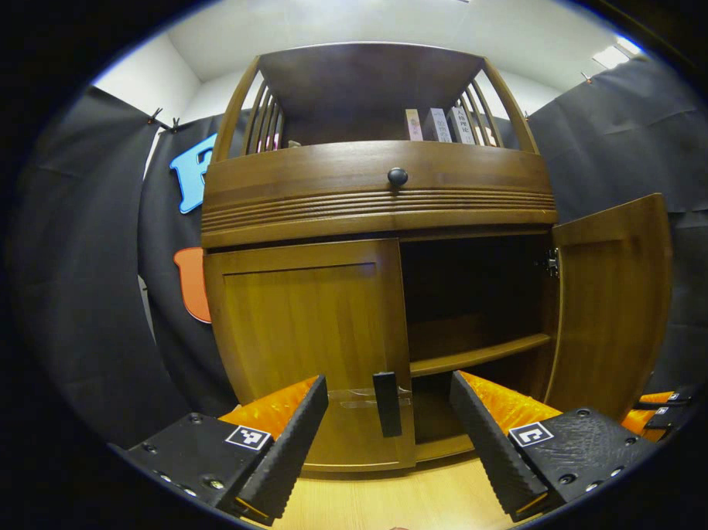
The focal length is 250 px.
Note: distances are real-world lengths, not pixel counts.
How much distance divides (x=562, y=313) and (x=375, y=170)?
361 millimetres

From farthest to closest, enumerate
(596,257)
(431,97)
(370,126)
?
(370,126) → (431,97) → (596,257)

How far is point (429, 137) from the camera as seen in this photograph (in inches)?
21.54

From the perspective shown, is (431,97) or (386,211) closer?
(386,211)

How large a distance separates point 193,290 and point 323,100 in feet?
2.442

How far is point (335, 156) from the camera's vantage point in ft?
0.947

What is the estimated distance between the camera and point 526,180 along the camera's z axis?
0.288m

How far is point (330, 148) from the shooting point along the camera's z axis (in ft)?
0.949

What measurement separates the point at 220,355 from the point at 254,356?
54 mm

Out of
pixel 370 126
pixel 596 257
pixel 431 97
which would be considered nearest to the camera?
pixel 596 257

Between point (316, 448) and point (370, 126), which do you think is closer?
point (316, 448)

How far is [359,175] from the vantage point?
0.944ft

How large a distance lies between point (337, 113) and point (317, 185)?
21.52 inches

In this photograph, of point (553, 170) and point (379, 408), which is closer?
point (379, 408)

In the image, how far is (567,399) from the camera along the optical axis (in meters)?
0.224

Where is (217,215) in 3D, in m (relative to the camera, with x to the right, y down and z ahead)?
(-0.179, -0.072, 0.282)

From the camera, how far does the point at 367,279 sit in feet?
0.967

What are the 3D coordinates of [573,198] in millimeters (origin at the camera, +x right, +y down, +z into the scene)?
(769, -283, 594)

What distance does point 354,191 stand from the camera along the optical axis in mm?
287

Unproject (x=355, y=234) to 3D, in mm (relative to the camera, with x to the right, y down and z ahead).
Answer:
(1, -41, 291)

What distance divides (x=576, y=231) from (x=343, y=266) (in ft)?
1.077

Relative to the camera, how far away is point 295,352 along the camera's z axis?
299 millimetres

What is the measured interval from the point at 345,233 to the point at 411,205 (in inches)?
3.50
